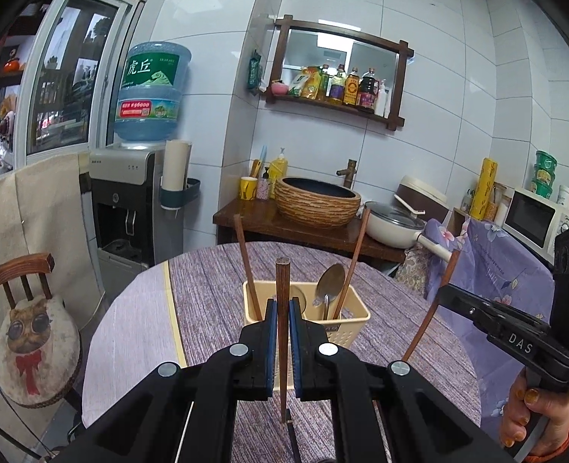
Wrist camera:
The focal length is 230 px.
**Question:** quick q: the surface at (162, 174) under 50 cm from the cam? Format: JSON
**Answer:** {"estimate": false}

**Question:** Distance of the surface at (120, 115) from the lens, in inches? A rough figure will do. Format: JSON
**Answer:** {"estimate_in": 23}

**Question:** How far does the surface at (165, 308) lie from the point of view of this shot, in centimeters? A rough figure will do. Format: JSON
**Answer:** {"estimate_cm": 38}

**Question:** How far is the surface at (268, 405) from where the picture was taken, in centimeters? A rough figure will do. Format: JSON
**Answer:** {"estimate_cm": 25}

